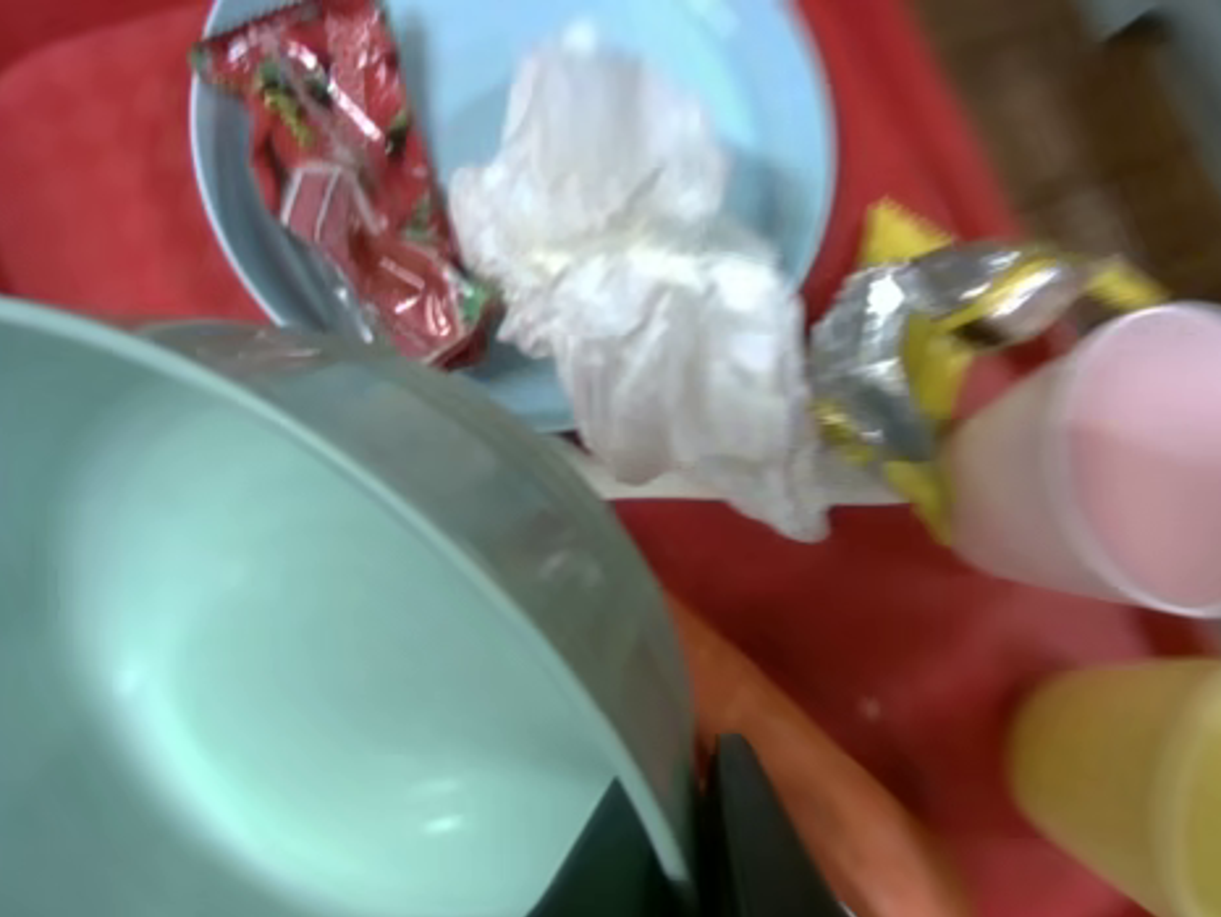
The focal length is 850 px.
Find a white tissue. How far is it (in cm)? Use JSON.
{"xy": [651, 292], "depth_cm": 21.4}
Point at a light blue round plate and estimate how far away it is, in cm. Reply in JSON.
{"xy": [732, 48], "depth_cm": 27.9}
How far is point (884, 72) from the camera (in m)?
0.29
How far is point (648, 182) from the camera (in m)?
0.21
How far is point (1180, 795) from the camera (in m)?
0.20
